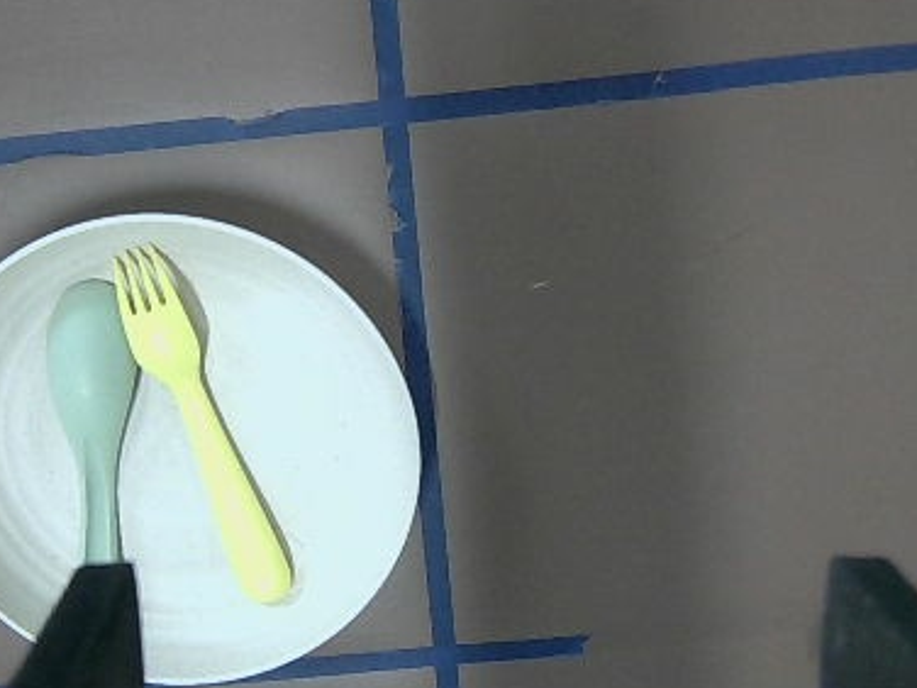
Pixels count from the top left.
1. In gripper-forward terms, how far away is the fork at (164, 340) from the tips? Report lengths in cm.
27.7
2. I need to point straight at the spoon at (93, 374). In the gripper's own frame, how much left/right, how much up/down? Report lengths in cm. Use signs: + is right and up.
-13.6, -4.4
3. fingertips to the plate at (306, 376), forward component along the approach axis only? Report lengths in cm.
30.0
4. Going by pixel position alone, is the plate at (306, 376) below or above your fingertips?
above
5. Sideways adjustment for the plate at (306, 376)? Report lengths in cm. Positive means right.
-5.6
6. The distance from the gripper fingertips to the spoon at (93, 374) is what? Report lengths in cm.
31.2
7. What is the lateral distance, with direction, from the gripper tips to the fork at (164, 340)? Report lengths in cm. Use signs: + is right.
-10.8
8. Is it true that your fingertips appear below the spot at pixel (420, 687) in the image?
no
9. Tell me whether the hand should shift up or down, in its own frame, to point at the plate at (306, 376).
down
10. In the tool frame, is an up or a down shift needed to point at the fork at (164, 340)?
down
